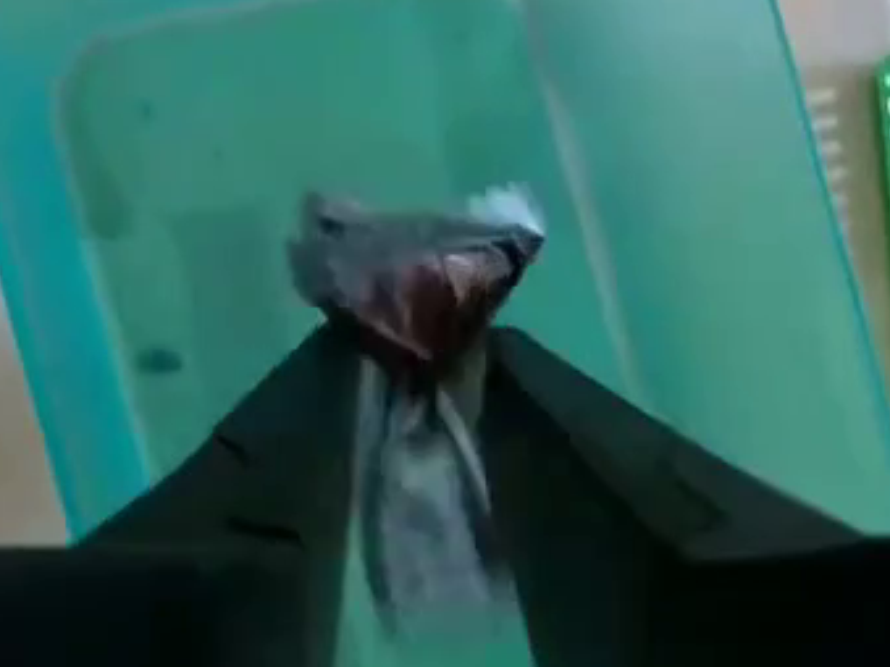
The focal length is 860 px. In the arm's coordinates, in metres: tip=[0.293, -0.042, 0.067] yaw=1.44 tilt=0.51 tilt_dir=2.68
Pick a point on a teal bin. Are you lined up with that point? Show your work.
Teal bin: at (387, 51)
Going straight down, the gripper lands at: (438, 374)
Gap right in the picture ≈ 0.008 m, ignoring height (the point only appears left of the landing spot because of the viewpoint)
Gap up in the picture ≈ 0.068 m
Picture right, in the arm's axes = (cos(yaw), sin(yaw)) = (cos(1.44), sin(1.44)) = (0.130, 0.991)
Picture up, in the arm's axes = (-sin(yaw), cos(yaw)) = (-0.991, 0.130)
Move = gap right · picture right + gap up · picture up = 0.008 · (0.130, 0.991) + 0.068 · (-0.991, 0.130) = (-0.066, 0.017) m
Goal = tip + move = (0.293, -0.042) + (-0.066, 0.017) = (0.227, -0.025) m
Distance to move = √((-0.066)² + 0.017²) = 0.068 m
Lined up (within 0.02 m)? 0.068 ≥ 0.02, so no
